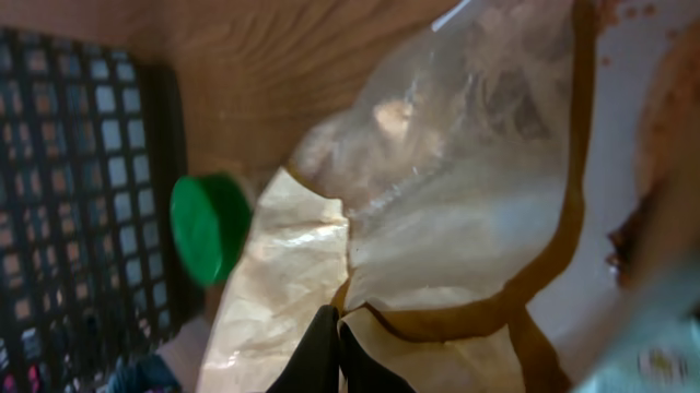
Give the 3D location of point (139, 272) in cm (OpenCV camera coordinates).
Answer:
(-22.5, 8.4, 38.2)

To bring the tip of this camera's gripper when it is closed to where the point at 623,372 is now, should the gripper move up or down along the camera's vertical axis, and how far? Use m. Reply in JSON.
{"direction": "down", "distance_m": 0.033}

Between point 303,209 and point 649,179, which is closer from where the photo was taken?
point 649,179

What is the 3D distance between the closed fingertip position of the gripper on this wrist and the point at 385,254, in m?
0.100

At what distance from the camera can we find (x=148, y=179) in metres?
0.376

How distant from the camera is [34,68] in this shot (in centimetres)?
29.6

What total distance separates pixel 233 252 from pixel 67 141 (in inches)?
9.41

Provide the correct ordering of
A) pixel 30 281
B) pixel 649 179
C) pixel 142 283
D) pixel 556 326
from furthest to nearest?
1. pixel 142 283
2. pixel 30 281
3. pixel 556 326
4. pixel 649 179

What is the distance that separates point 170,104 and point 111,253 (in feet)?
0.562

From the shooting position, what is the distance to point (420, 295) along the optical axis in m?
0.184

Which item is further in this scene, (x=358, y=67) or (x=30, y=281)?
(x=30, y=281)

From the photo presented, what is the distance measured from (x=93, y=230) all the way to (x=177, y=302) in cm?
13.2

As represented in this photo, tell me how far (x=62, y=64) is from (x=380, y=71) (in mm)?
297

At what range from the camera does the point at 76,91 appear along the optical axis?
318mm

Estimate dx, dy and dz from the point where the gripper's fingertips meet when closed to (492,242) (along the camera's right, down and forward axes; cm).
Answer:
(6.7, -1.3, 6.7)

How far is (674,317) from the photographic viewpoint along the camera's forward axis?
12.1cm

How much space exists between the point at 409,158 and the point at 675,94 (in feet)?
0.340

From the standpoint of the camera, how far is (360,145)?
210mm

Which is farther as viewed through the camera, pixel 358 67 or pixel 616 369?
pixel 358 67

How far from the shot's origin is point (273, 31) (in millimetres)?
260

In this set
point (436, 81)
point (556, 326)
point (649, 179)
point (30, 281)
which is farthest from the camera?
point (30, 281)

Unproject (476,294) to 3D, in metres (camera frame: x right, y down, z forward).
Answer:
(0.062, 0.048, 0.171)

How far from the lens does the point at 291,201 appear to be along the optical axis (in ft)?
0.679

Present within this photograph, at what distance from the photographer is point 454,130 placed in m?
0.168

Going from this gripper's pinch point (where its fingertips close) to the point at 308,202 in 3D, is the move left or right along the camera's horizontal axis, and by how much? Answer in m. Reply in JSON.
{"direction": "left", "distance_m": 0.022}

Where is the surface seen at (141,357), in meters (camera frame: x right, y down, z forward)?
(-0.233, 0.185, 0.399)

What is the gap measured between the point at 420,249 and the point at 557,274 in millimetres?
62
